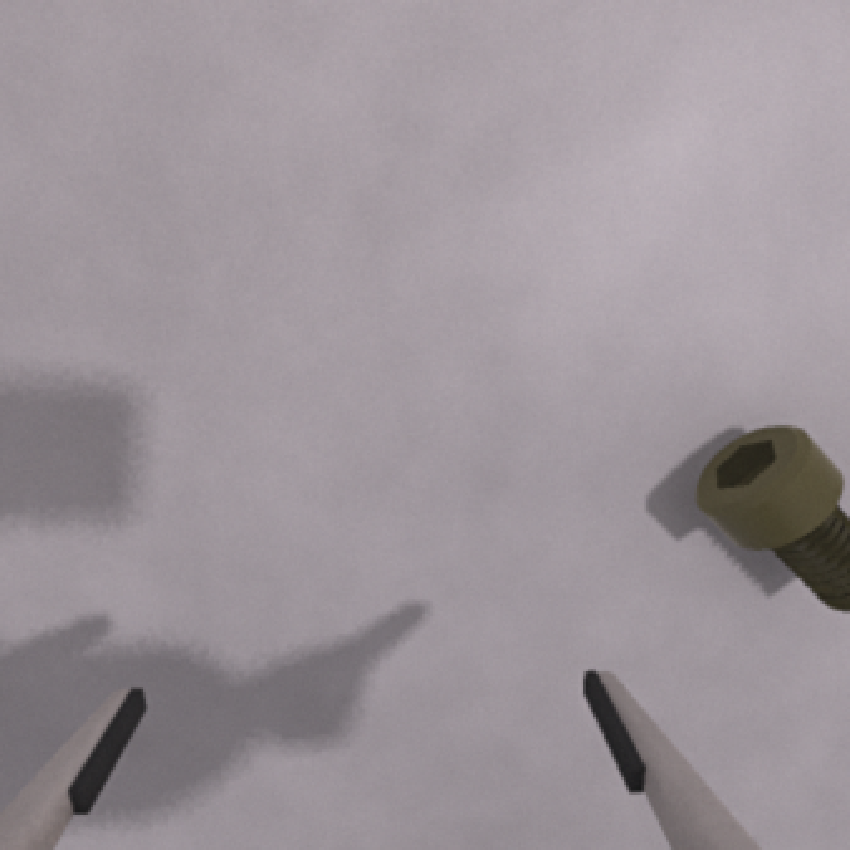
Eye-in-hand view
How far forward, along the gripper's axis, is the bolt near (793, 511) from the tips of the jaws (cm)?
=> 3 centimeters
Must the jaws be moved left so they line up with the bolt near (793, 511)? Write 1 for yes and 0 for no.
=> 0
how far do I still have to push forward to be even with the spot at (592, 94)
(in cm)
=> 7 centimeters
